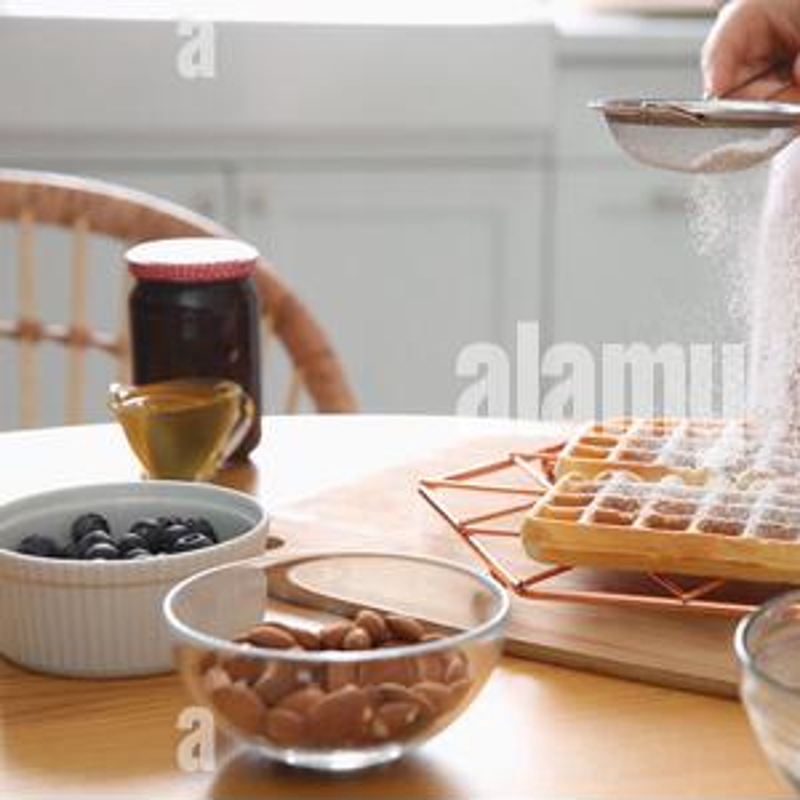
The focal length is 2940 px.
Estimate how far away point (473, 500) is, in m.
1.497
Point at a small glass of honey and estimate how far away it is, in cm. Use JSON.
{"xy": [182, 425], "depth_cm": 149.9}
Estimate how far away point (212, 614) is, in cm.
122.7
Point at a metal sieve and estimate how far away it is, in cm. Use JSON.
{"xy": [702, 132], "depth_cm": 151.4}
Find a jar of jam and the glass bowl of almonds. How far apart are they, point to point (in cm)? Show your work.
Jar of jam: pixel (196, 316), depth ≈ 155.4 cm
Glass bowl of almonds: pixel (337, 652), depth ≈ 119.8 cm
Gap in the image plane ≈ 18.4 cm
Depth gap = 155.4 - 119.8 = 35.6 cm
Total distance = √(gap in the image plane² + depth gap²) = √(18.4² + 35.6²) = 40.1 cm
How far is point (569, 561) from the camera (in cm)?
135.6
